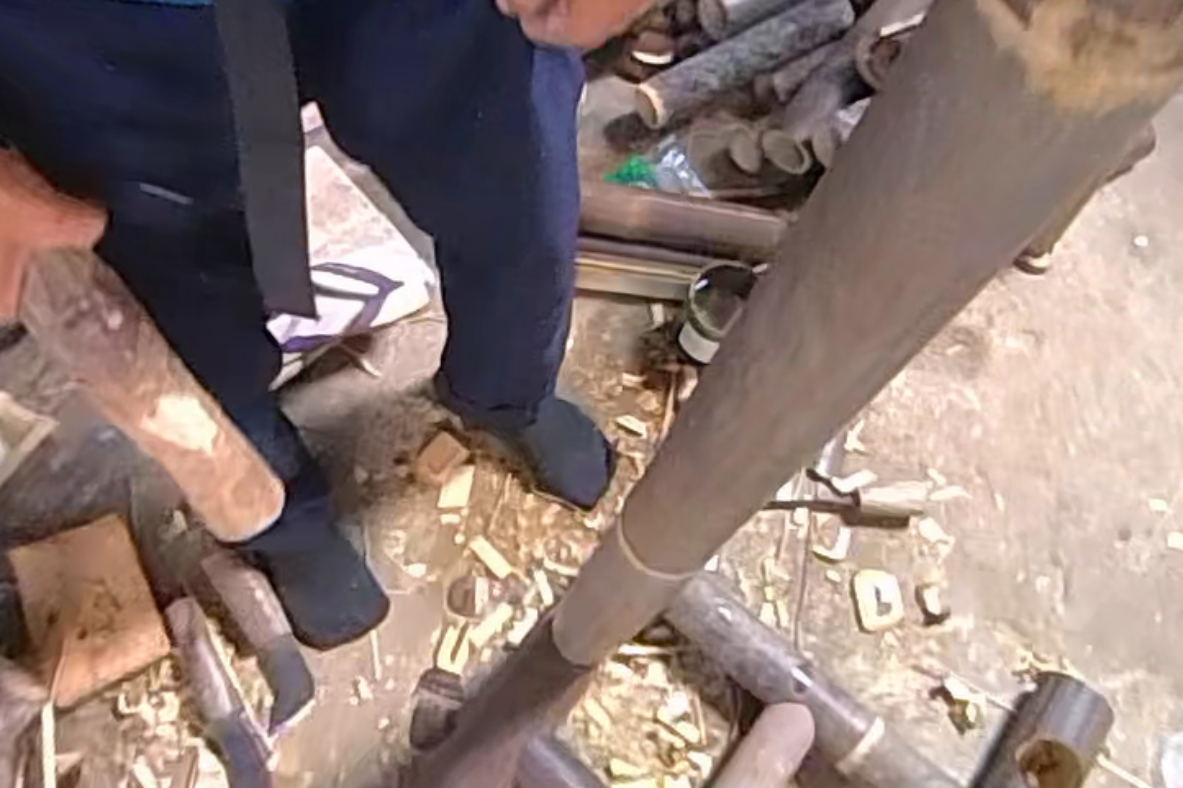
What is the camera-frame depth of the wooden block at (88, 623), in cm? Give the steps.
Edge pixels: (55, 534), (111, 688)
True size across the view: about 17.0 cm
Apparent size = sqrt((111 - 55)^2 + (688 - 534)^2) = 164 px
Focal length: about 1010 px
Depth = focal length * true size / apparent size = 1010 * 17.0 / 164 = 104.7 cm
